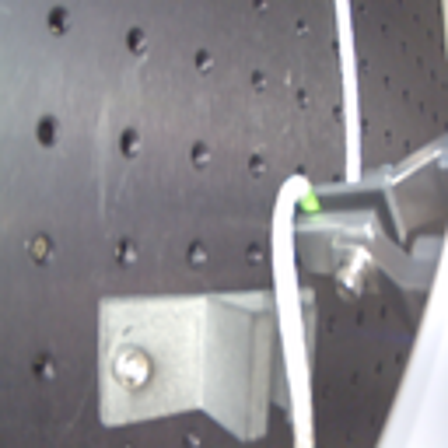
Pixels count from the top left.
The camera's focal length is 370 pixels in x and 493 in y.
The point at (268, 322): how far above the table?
Around 0.028 metres.
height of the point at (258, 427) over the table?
Around 0.028 metres.
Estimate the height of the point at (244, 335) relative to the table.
Around 0.024 metres.
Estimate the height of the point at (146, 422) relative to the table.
Around 0.000 metres.
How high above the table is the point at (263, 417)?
Around 0.028 metres.
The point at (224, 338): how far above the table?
Around 0.015 metres.
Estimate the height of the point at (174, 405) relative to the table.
Around 0.000 metres.
